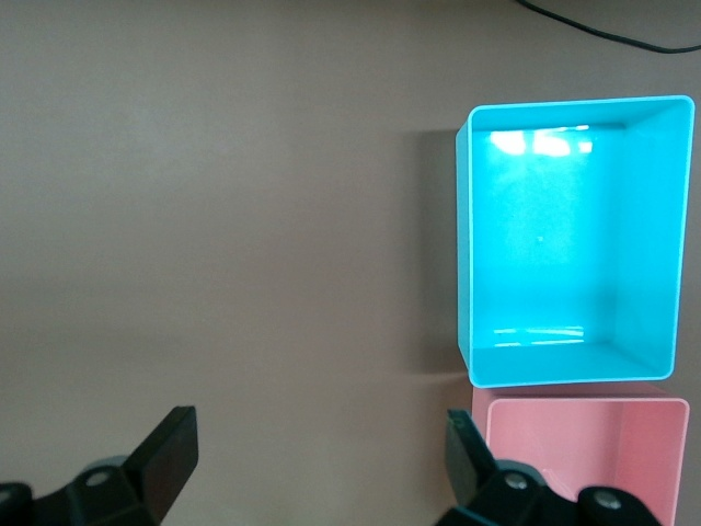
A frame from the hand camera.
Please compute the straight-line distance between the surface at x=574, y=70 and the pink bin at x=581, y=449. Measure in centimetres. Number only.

52.5

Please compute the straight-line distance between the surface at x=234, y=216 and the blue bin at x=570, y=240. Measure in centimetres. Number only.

44.9

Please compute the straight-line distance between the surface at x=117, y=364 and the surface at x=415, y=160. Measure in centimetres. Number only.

50.4

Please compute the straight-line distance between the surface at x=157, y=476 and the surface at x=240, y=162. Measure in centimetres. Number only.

48.3

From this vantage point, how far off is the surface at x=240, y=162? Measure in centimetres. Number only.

55.2

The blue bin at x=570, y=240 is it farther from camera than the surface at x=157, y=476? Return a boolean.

True

